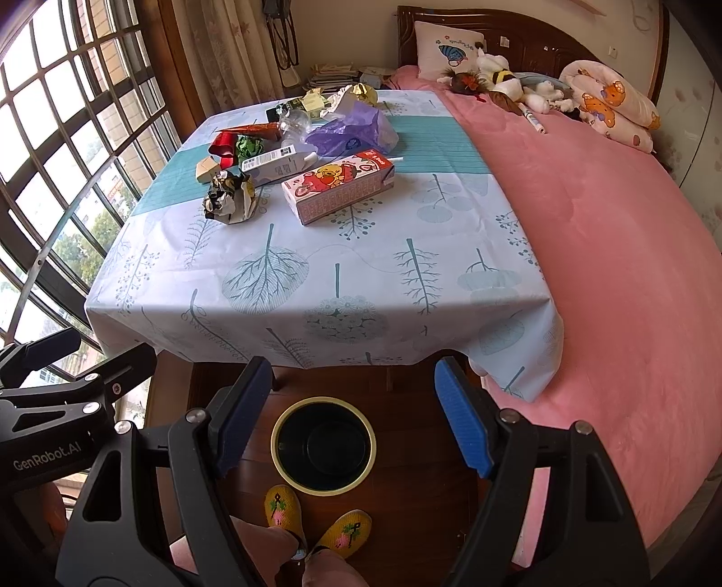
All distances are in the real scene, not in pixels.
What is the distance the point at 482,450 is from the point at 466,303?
0.219 meters

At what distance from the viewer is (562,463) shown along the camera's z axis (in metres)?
0.057

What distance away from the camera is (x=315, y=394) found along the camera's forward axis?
2.897 ft

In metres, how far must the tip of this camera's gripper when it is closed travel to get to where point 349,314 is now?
0.145

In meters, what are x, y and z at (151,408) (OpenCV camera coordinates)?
(-0.574, 0.352, 0.565)

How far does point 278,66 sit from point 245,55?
24.0 centimetres

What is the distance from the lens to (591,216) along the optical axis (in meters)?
0.538

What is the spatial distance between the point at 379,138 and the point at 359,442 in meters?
0.806

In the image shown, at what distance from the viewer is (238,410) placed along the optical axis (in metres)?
0.080

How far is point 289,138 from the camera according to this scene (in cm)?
44.3

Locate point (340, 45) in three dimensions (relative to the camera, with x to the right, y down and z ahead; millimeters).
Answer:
(-98, -1431, 1220)

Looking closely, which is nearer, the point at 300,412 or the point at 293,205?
the point at 293,205

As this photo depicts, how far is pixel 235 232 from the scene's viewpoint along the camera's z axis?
1.135ft

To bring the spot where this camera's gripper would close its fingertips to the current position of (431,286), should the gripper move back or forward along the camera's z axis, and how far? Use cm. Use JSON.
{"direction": "forward", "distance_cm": 15.1}

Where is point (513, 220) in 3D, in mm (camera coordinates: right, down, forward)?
(213, -85, 329)

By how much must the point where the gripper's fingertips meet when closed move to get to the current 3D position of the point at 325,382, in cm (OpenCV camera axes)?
(-10.6, 30.0, 77.6)

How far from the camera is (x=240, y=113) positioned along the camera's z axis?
2.120 feet

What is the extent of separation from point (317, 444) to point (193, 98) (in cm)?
139.1

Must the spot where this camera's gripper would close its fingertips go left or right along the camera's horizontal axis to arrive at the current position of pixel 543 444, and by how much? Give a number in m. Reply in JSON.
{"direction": "right", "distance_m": 0.059}

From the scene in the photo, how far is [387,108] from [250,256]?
0.493m

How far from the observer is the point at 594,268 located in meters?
0.443

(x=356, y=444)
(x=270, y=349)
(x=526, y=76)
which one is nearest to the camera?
(x=270, y=349)

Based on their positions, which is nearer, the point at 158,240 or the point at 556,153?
the point at 158,240

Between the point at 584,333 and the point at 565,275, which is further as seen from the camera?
the point at 565,275

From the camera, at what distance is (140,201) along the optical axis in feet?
1.432

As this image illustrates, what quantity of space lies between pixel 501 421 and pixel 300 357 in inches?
12.80

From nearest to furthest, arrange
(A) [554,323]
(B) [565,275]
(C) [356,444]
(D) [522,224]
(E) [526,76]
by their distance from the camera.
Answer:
(A) [554,323] < (B) [565,275] < (D) [522,224] < (C) [356,444] < (E) [526,76]
